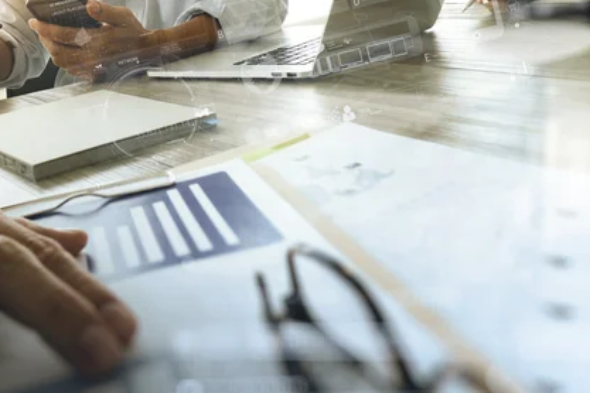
(1) what's the real distance the notepad near (78,130) to the black smartphone near (62,10)
Round it.
Solution: 0.21 metres
